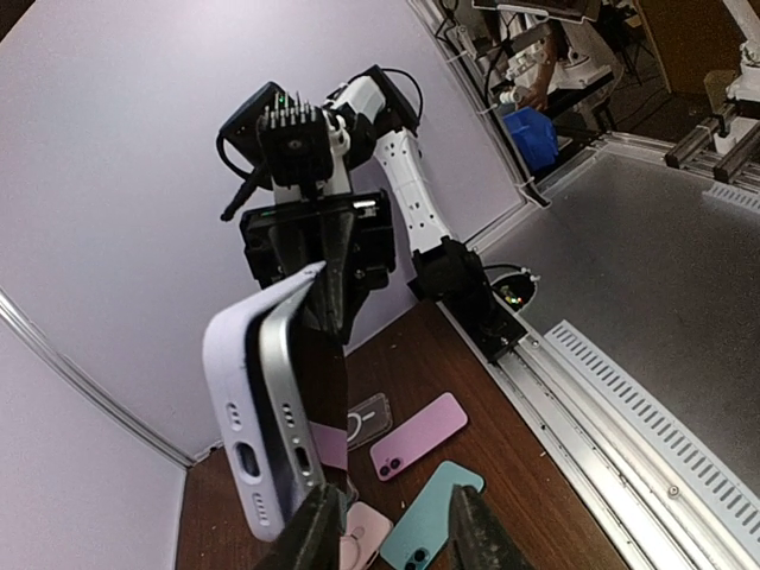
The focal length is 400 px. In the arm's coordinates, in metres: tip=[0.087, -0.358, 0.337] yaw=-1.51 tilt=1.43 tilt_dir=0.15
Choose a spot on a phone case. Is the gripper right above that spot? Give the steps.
Phone case: pixel (442, 418)
Spot straight below the gripper: below the picture
Gap right in the picture: about -0.130 m
Gap up in the picture: about 0.293 m
Picture right, in the arm's axes = (cos(yaw), sin(yaw)) = (cos(-1.51), sin(-1.51)) = (0.061, -0.998)
Picture up, in the arm's axes = (-sin(yaw), cos(yaw)) = (0.998, 0.061)
Move = gap right * picture right + gap up * picture up = -0.130 * (0.061, -0.998) + 0.293 * (0.998, 0.061) = (0.284, 0.148) m
Target = tip + move = (0.087, -0.358) + (0.284, 0.148) = (0.371, -0.210) m
Distance to move = sqrt(0.284^2 + 0.148^2) = 0.320 m
Lined up (within 0.02 m)? 0.320 >= 0.02, so no
